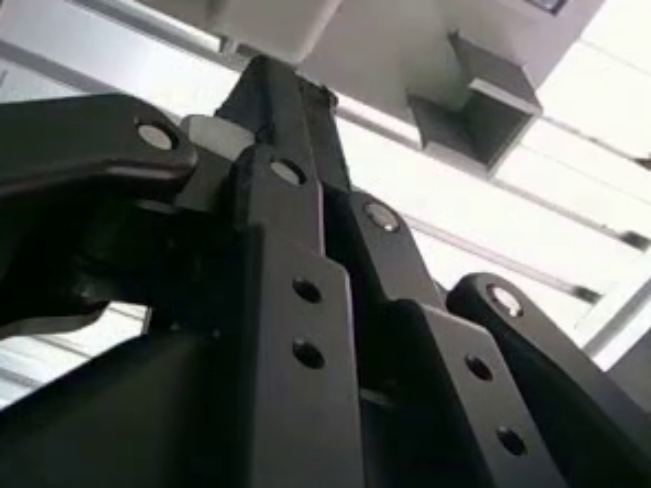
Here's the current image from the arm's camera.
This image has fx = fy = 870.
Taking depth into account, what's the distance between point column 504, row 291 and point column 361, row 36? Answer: 26.3 centimeters
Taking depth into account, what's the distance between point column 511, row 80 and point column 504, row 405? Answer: 28.6 centimeters
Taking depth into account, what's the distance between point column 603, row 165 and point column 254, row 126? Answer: 31.7 centimeters
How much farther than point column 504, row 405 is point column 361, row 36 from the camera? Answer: 27.6 centimeters
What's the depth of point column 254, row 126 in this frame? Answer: 14.4 centimeters
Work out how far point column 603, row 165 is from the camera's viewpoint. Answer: 42.7 centimeters
